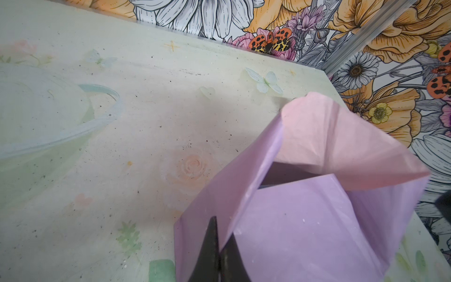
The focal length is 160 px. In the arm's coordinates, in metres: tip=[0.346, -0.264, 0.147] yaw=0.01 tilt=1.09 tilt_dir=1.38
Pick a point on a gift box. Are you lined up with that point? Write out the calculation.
Gift box: pixel (303, 213)
Going straight down, the gripper lands at: (179, 238)
Error right in the image ≈ 0.064 m
Error up in the image ≈ 0.010 m
Image right, in the arm's axes = (cos(yaw), sin(yaw)) = (cos(0.01), sin(0.01)) = (1.000, 0.010)
Image up, in the arm's axes = (-sin(yaw), cos(yaw)) = (-0.010, 1.000)
Move = error right * image right + error up * image up = 0.064 * (1.000, 0.010) + 0.010 * (-0.010, 1.000) = (0.064, 0.011) m
New position = tip + move = (0.346, -0.264) + (0.064, 0.011) = (0.410, -0.253) m
Distance to move = sqrt(0.064^2 + 0.011^2) = 0.065 m
Lined up (within 0.02 m)? 0.065 >= 0.02, so no
